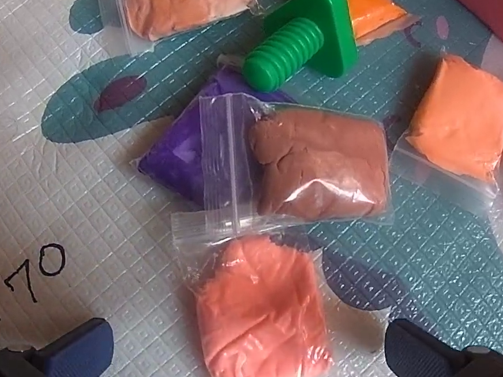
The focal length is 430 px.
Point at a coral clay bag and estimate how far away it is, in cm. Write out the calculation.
Position in the image: (259, 317)
Edge pixels: (196, 310), (318, 278)
Size in the image = √((318 − 196)² + (310 − 278)²) = 126 px
Actual size ≈ 4.4 cm
Depth = focal length × actual size ÷ size in the image = 430 × 4.4 ÷ 126 = 15.0 cm
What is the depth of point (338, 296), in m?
0.157
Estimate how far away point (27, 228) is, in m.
0.157
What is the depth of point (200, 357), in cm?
15.0
